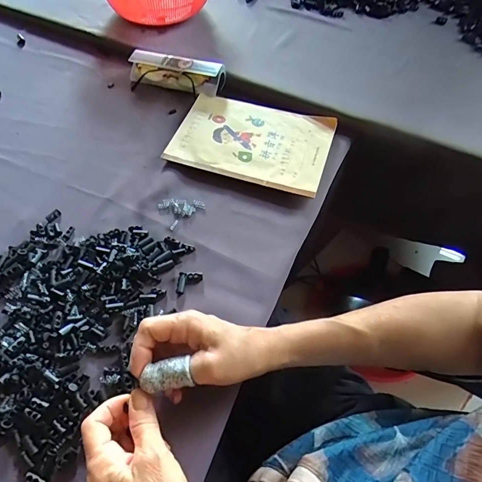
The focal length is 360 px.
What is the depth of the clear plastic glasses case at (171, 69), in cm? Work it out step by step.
Edge pixels: (128, 61), (225, 77)
Actual span: about 15.5 cm
Span in pixels = sqrt((225 - 128)^2 + (77 - 61)^2) = 98 px
Distance from the camera = focal length * actual span / span in pixels = 360 * 15.5 / 98 = 56.9 cm
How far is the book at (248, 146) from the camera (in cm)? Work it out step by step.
Edge pixels: (180, 124), (326, 160)
Actual span: about 20.8 cm
Span in pixels = sqrt((326 - 180)^2 + (160 - 124)^2) = 150 px
Distance from the camera = focal length * actual span / span in pixels = 360 * 20.8 / 150 = 49.9 cm
